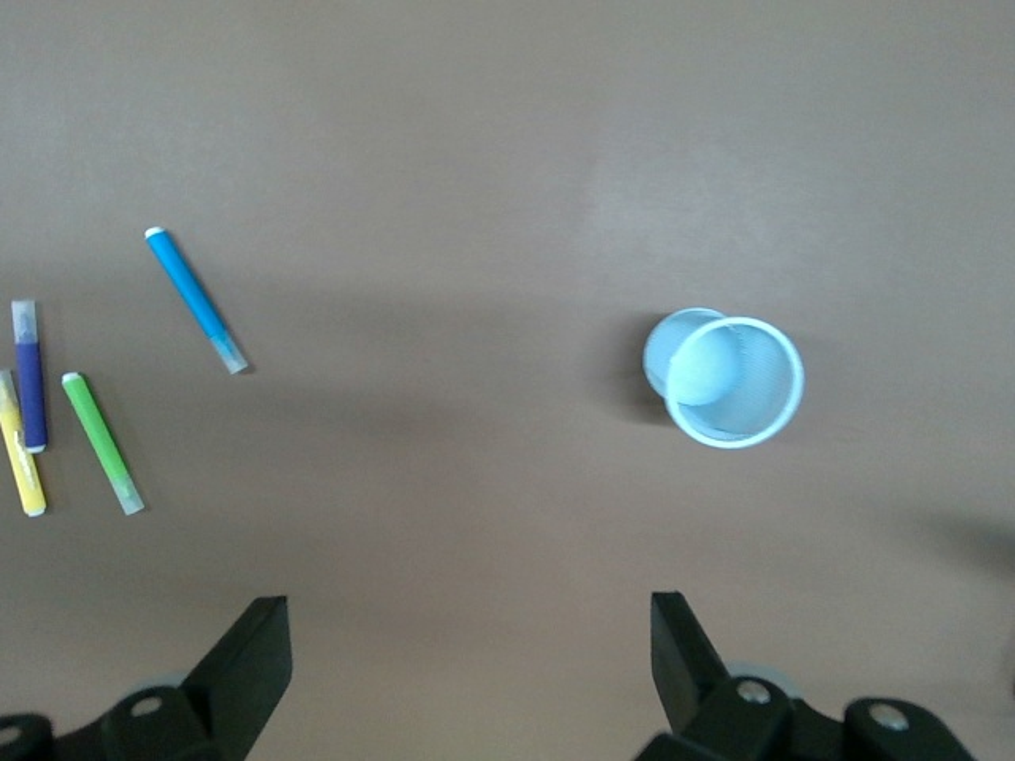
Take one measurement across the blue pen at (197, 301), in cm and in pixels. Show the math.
Physical size ≈ 13.1 cm
Opposite edges: (152, 229), (240, 370)
Size in the image = √((240 - 152)² + (370 - 229)²) = 166 px
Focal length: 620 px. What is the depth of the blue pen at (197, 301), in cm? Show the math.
Depth = focal length · physical size / size in the image = 620 · 13.1 / 166 = 48.9 cm
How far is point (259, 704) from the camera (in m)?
0.132
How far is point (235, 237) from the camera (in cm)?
49.7
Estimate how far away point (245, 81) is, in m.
0.473
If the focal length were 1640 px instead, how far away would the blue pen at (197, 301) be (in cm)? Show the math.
Depth = focal length · physical size / size in the image = 1640 · 13.1 / 166 = 129.4 cm
